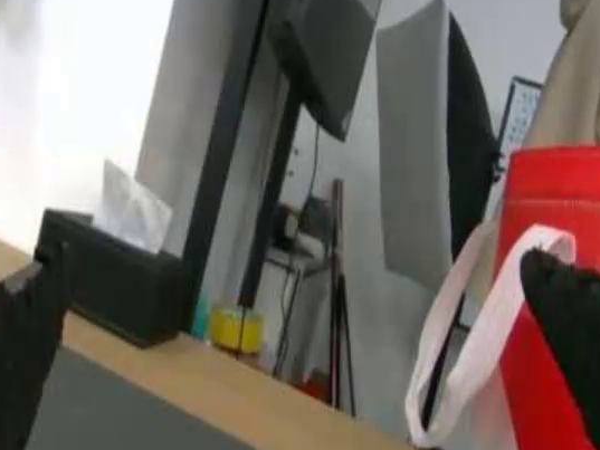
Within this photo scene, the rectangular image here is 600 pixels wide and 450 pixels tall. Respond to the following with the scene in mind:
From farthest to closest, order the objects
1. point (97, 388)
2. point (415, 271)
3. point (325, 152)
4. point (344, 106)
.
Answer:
1. point (325, 152)
2. point (415, 271)
3. point (344, 106)
4. point (97, 388)

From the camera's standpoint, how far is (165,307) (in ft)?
2.565

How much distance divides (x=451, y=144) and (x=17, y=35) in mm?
1297

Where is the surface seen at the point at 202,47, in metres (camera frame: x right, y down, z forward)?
(-0.190, -0.257, 1.065)

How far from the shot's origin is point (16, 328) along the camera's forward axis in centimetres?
9.9

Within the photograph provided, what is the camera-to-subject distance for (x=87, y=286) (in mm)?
757

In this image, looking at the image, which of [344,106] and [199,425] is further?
[344,106]

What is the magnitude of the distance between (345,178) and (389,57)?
3.812 ft

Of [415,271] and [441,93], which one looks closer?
[441,93]

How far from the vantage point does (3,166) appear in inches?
38.42

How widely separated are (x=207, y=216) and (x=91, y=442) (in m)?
0.592

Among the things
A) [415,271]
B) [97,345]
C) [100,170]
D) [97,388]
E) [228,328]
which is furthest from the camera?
[415,271]

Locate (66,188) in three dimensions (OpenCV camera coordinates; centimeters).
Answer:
(-41.7, -4.9, 95.0)

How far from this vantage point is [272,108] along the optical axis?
4.849 feet

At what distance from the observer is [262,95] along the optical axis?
1314mm

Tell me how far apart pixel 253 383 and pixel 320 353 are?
266.9 centimetres

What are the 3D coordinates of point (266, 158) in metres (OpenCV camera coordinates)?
(-0.097, -0.140, 1.553)

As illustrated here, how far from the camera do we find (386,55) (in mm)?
2081

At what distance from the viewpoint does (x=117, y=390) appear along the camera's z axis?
1.918ft

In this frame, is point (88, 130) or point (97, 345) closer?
point (97, 345)

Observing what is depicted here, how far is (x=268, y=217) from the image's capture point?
160.1cm

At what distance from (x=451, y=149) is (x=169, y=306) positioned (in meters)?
1.246

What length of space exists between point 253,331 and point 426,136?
0.915 m
